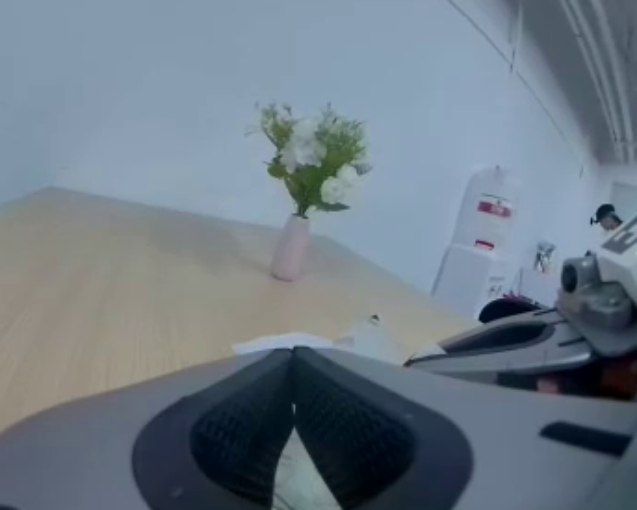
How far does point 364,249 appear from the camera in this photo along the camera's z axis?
49.80 inches

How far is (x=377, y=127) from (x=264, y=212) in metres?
0.600

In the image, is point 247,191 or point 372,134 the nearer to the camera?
point 247,191

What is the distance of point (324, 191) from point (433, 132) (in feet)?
3.733

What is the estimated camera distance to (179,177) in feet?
2.618

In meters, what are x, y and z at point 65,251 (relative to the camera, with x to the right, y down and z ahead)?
(-0.379, 0.005, 0.330)

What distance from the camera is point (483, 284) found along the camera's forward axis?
138.2 cm

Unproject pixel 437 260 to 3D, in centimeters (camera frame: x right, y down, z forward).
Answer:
(68.4, 4.1, 157.1)

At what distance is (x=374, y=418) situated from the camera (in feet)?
0.243

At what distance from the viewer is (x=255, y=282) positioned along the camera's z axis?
0.474 metres

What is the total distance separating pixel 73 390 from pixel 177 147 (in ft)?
2.611

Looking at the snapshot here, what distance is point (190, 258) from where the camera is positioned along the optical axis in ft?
1.577

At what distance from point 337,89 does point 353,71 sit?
11.7 centimetres

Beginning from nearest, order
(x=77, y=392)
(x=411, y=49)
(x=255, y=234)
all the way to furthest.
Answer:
1. (x=77, y=392)
2. (x=255, y=234)
3. (x=411, y=49)

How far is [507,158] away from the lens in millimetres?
1685

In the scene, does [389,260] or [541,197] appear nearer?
[389,260]

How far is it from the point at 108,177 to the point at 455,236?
1.688 m

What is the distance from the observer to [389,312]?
523 mm

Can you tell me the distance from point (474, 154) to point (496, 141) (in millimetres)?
286

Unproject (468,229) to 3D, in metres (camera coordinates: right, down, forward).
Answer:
(0.856, -0.132, 1.503)

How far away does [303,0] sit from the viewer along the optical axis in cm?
77.0

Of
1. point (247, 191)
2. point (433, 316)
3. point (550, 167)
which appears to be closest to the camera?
point (433, 316)

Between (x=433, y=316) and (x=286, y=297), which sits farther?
(x=433, y=316)
